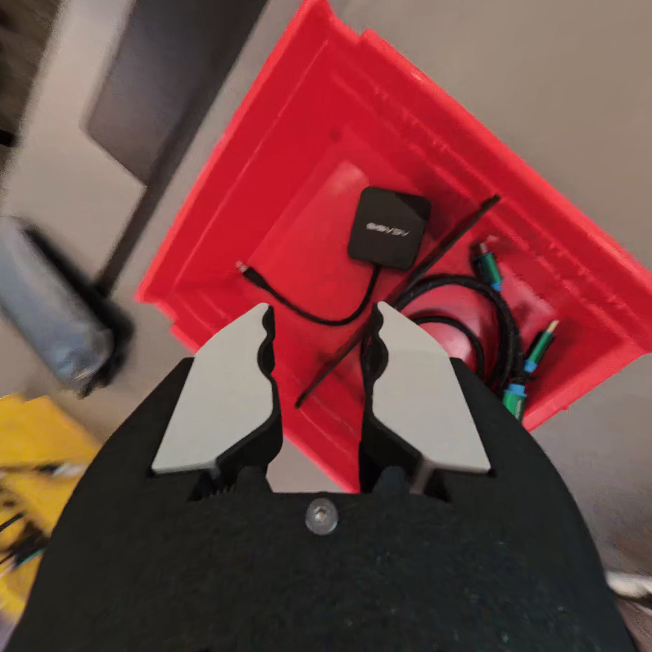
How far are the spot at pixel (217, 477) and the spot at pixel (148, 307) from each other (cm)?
32.3

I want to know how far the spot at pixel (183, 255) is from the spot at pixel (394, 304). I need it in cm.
15.8

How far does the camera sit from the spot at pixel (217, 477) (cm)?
6.2

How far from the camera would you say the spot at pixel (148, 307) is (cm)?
32.2

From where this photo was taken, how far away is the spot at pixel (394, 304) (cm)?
19.1

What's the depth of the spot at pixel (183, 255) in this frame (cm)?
20.3

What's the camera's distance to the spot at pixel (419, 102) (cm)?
14.8

